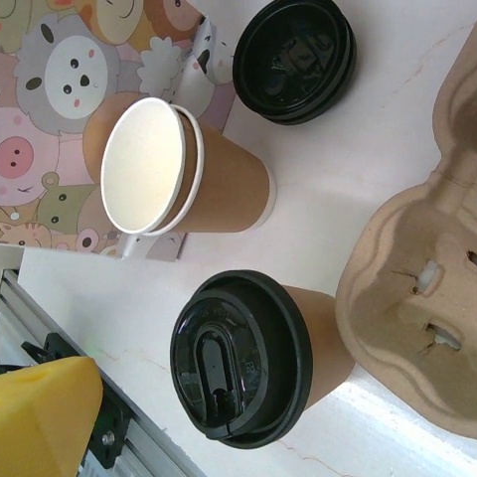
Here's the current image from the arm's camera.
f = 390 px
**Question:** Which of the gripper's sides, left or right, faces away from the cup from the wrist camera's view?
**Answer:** right

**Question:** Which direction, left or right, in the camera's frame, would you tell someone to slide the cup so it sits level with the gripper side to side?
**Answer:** right

